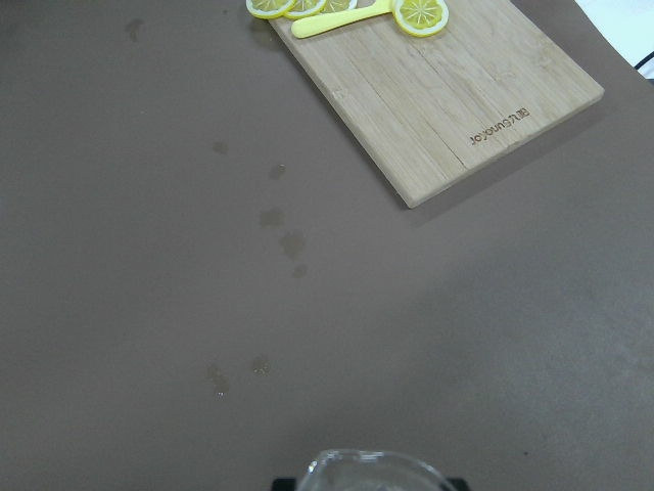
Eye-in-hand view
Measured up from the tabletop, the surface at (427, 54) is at 0.7 inches.
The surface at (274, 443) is 0.0 inches above the tabletop.
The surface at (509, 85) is 0.7 inches above the tabletop.
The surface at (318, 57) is 0.7 inches above the tabletop.
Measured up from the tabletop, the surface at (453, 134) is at 0.7 inches.
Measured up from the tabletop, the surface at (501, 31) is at 0.7 inches.
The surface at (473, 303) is 0.0 inches above the tabletop.
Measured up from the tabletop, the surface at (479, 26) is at 0.7 inches.
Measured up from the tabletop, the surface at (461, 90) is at 0.7 inches.
